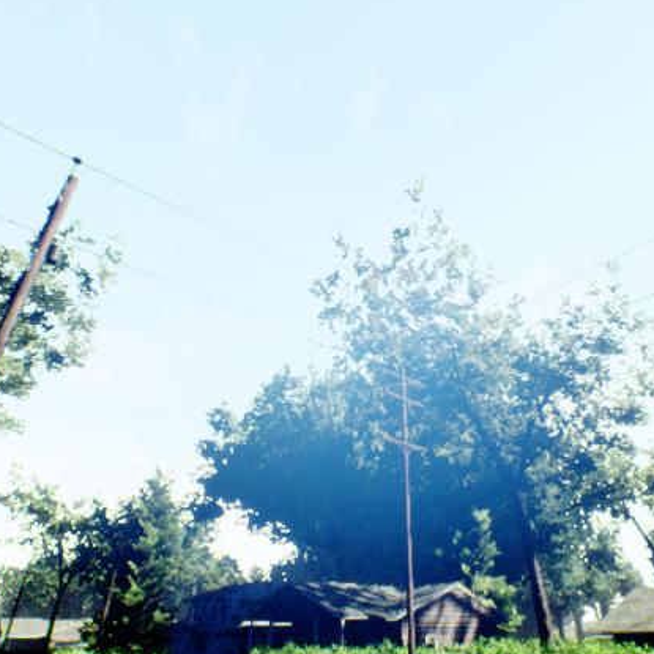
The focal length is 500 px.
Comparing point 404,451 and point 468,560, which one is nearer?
point 404,451

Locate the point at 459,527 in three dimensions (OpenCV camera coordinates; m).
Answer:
(15.32, 22.92, 56.05)

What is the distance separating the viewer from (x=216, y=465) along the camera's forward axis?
71.7 meters

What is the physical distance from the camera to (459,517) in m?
56.2

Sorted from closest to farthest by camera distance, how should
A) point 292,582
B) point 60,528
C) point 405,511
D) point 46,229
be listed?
point 46,229 < point 405,511 < point 292,582 < point 60,528

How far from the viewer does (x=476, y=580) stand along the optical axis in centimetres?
5156

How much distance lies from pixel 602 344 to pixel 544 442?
1007 centimetres

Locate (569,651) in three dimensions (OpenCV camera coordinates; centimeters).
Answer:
(663, 886, 1309)

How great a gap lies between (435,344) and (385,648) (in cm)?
1989

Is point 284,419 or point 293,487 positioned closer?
point 293,487

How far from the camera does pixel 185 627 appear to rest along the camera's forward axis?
6452 centimetres

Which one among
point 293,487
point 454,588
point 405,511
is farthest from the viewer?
point 293,487

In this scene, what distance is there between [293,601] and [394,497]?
81.8 feet

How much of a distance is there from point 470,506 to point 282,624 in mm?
24664

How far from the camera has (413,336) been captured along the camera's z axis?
35.8 metres

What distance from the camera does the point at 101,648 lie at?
150ft

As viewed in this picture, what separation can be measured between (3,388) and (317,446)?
1794 inches

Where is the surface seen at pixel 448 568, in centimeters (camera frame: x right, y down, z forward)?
(1363, 2668, 5444)

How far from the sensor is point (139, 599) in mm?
48948

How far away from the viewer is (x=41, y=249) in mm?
11048

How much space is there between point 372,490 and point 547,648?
3859 centimetres

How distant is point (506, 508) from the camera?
5924 cm

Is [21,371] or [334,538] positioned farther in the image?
[334,538]
